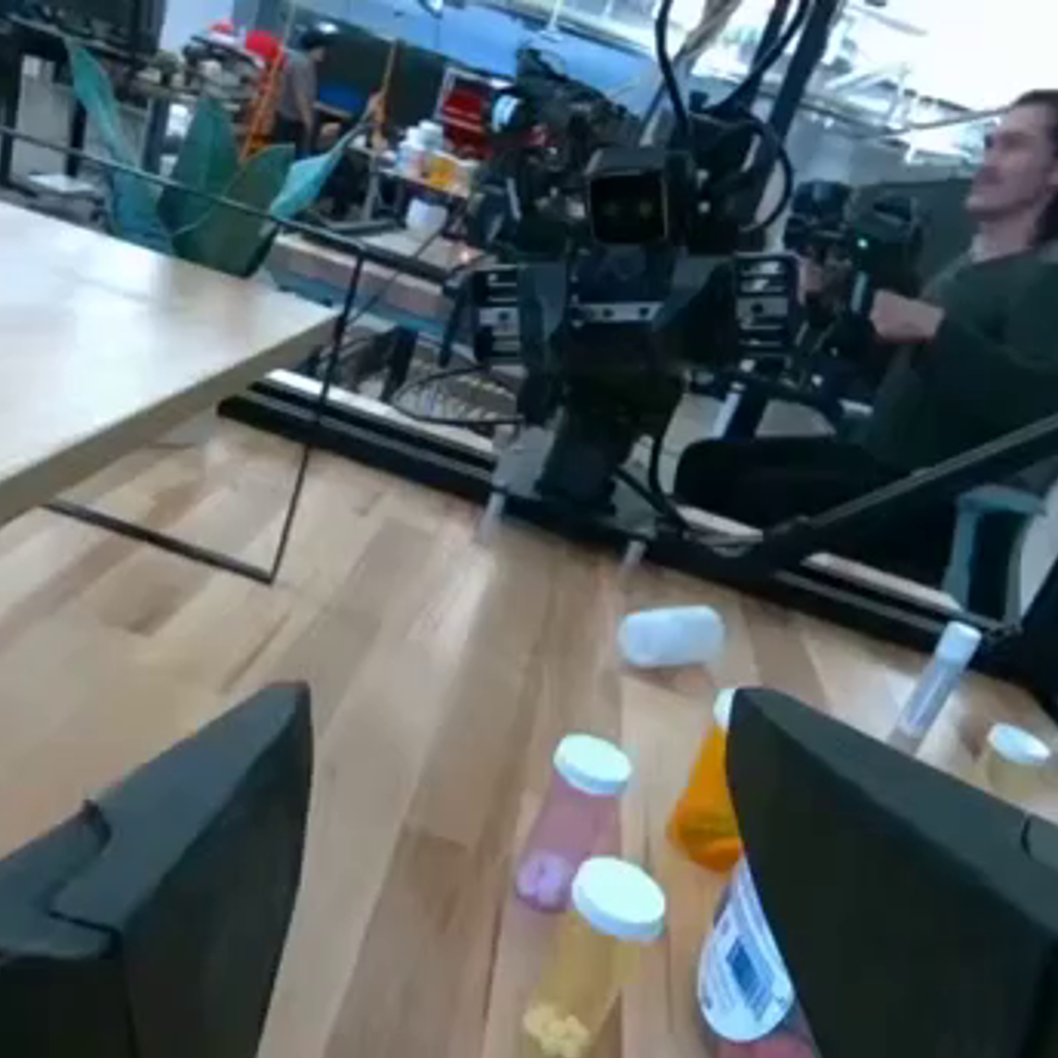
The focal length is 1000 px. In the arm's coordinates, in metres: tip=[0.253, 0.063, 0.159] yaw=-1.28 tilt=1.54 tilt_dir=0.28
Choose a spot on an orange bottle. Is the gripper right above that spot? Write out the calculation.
Orange bottle: at (705, 831)
Going straight down, the gripper lands: below the image
Gap right in the image: about 0.151 m
Gap up in the image: about 0.252 m
Image right, in the arm's axes = (cos(yaw), sin(yaw)) = (cos(-1.28), sin(-1.28)) = (0.287, -0.958)
Image up, in the arm's axes = (-sin(yaw), cos(yaw)) = (0.958, 0.287)
Move = gap right * image right + gap up * image up = 0.151 * (0.287, -0.958) + 0.252 * (0.958, 0.287) = (0.285, -0.072) m
Target = tip + move = (0.253, 0.063) + (0.285, -0.072) = (0.538, -0.009) m
Distance to move = sqrt(0.285^2 + (-0.072)^2) = 0.294 m
Lined up (within 0.02 m)? 0.294 >= 0.02, so no
